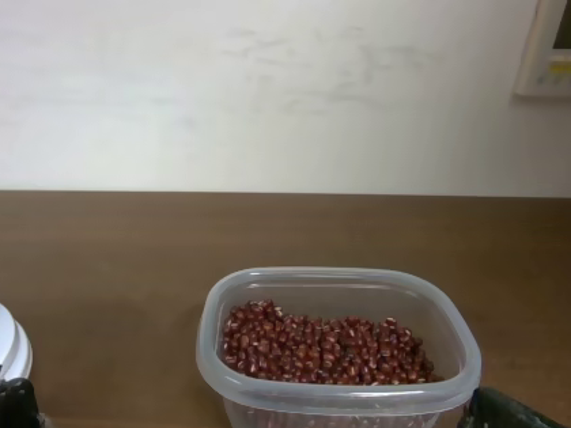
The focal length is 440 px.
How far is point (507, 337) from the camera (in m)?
0.37
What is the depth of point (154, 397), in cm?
31.1
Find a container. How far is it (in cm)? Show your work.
Pixel: (312, 419)
Opposite edges: (197, 360), (480, 360)
Size in the image = 480 − 197 = 283 px
True size ≈ 15.6 cm
Distance = focal length × true size / size in the image = 440 × 15.6 / 283 = 24.3 cm
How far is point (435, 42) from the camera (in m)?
0.53
